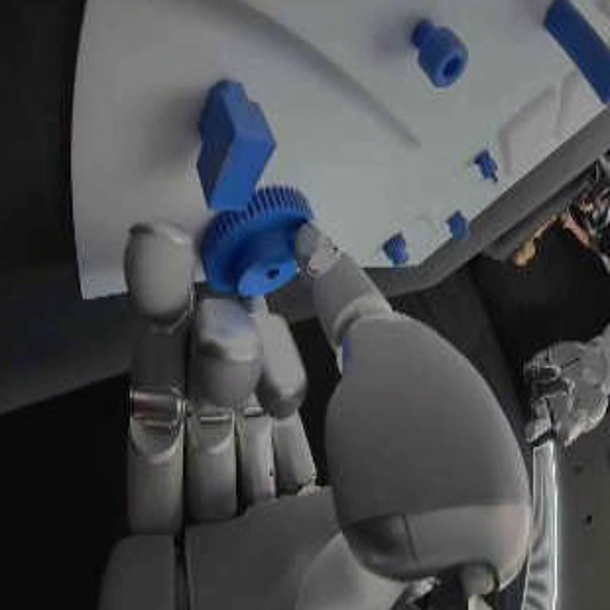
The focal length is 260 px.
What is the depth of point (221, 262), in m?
0.119
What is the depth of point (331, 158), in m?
0.111
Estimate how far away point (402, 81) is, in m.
0.072
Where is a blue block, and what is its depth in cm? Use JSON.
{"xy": [237, 132], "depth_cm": 5.2}
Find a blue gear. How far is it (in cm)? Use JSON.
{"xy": [248, 250], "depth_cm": 11.6}
